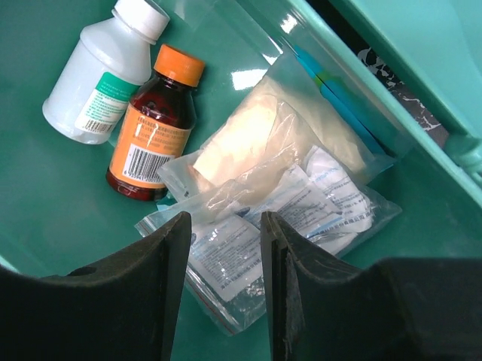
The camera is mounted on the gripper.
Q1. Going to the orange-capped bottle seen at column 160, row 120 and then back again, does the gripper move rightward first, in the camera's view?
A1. no

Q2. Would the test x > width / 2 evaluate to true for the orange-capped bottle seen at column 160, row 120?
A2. no

